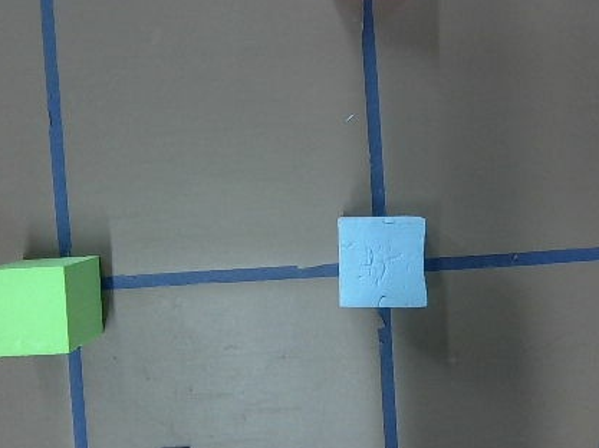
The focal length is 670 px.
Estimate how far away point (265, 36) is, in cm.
50.2
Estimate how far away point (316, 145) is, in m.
0.505
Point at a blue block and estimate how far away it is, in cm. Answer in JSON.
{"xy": [382, 249], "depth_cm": 44.6}
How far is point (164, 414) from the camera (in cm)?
51.6
